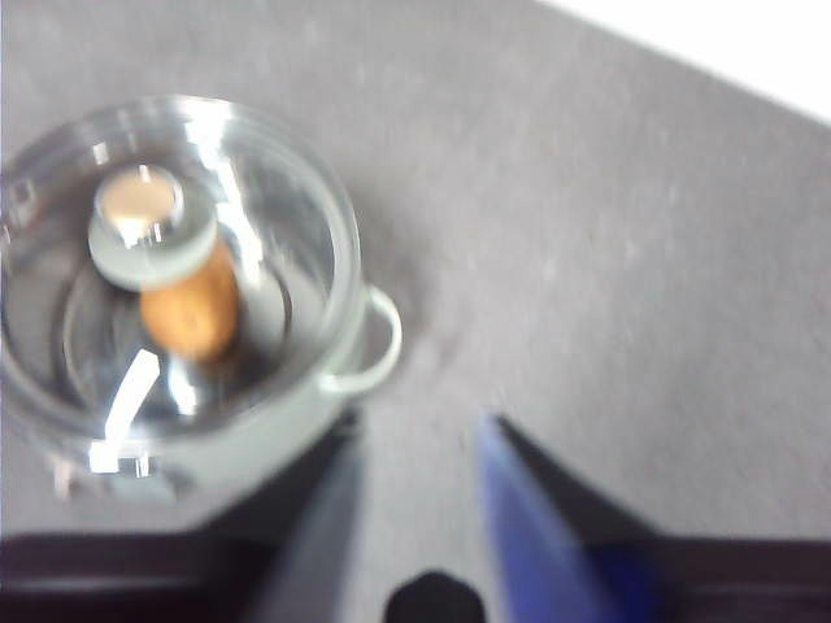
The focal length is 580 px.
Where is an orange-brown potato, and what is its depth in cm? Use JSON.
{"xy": [191, 314], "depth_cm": 39.3}
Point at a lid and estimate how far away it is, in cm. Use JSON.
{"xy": [122, 201], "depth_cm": 31.6}
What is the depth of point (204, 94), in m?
0.60
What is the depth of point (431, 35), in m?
0.67
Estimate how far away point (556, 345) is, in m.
0.52
